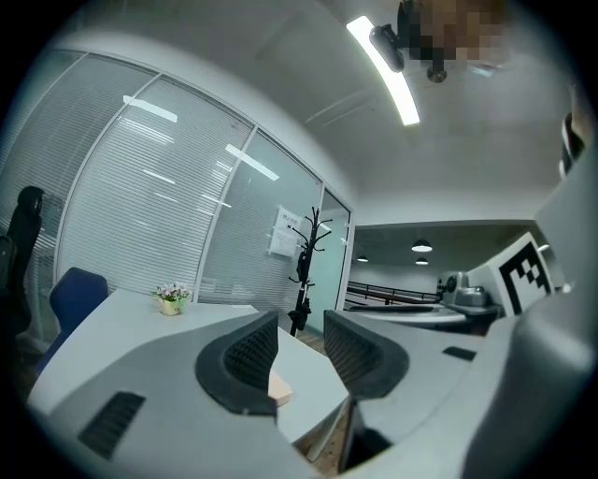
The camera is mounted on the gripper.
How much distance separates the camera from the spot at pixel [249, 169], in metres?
Its depth is about 1.126 m.
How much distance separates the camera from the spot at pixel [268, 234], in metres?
Its depth is about 1.256 m.
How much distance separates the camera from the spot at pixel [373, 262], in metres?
Its depth is about 5.933 m.
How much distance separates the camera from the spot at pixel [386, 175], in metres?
Its depth is about 2.276 m.
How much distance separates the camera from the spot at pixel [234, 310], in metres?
Its depth is about 0.897 m.
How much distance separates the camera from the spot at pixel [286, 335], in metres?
Its depth is about 0.701 m.
